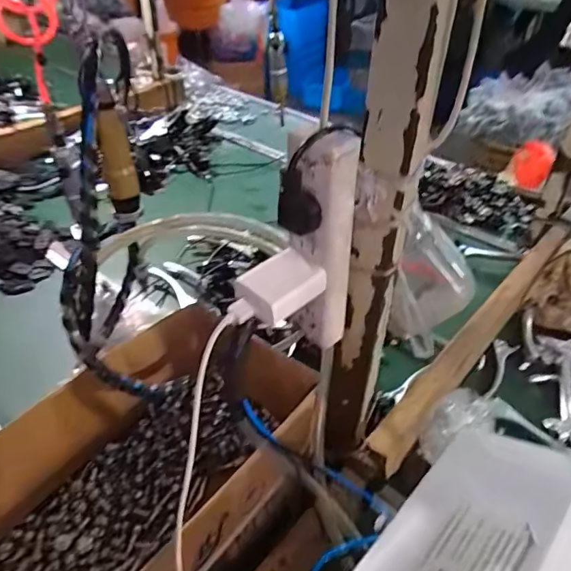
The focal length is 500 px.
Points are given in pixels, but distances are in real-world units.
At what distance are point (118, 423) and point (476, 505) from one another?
0.431m

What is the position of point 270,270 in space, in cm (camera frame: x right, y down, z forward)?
(-1.2, -1.2, 39.9)

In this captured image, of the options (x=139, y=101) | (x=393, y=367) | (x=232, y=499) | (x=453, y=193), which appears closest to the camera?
(x=232, y=499)

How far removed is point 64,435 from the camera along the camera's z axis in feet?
1.837

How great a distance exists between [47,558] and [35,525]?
1.45 inches

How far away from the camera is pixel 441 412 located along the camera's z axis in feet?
1.944

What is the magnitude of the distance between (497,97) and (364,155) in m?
2.521

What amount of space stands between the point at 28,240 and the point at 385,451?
0.817 metres

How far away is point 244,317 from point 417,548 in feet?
0.657

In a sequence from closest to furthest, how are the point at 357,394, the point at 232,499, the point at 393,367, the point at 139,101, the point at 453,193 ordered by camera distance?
1. the point at 232,499
2. the point at 357,394
3. the point at 393,367
4. the point at 453,193
5. the point at 139,101

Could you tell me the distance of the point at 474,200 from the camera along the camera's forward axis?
1136 mm

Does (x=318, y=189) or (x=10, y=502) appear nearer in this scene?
(x=318, y=189)

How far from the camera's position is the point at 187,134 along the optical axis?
1.389 metres

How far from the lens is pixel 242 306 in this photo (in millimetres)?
379

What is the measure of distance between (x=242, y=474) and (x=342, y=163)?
300 millimetres

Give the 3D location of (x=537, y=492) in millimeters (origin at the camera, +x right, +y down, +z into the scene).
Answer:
(179, 147, 354)

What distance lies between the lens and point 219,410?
26.23 inches

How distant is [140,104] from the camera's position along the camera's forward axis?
135.8 centimetres

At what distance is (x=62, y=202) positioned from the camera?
43.53 inches

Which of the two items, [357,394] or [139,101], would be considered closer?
[357,394]

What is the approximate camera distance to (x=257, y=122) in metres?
1.564

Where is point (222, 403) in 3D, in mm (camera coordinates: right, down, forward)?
(-85, 160, 674)

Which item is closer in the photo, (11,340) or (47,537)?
(47,537)
